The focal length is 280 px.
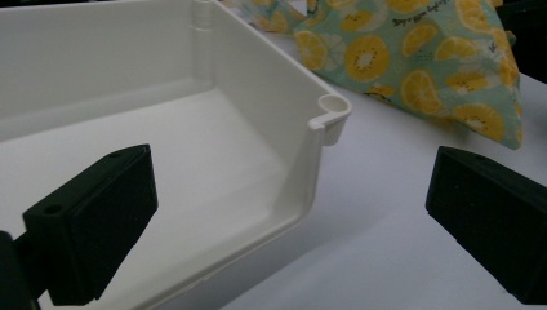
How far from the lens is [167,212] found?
0.618ft

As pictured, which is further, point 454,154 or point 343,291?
point 343,291

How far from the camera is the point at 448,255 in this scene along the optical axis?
193mm

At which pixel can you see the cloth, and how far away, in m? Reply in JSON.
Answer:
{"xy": [412, 52], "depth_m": 0.266}

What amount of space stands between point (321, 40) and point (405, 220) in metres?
0.20

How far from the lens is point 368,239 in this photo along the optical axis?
0.19 meters

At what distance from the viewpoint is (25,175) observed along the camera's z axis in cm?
19.5

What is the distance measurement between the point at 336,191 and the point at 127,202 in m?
0.17

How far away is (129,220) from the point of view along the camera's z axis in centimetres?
7.7

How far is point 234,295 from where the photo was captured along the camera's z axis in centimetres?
15.9

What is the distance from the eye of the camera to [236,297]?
6.23 inches

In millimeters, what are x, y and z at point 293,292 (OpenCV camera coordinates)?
(12, 80, 164)

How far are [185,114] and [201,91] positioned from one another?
40 mm

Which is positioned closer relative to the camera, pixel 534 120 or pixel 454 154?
pixel 454 154

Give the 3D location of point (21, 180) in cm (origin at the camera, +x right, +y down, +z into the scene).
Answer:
(-17.5, 1.7, 19.2)

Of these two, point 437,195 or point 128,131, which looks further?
point 128,131

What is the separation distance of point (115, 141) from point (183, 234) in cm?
10.6

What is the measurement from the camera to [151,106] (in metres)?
0.26
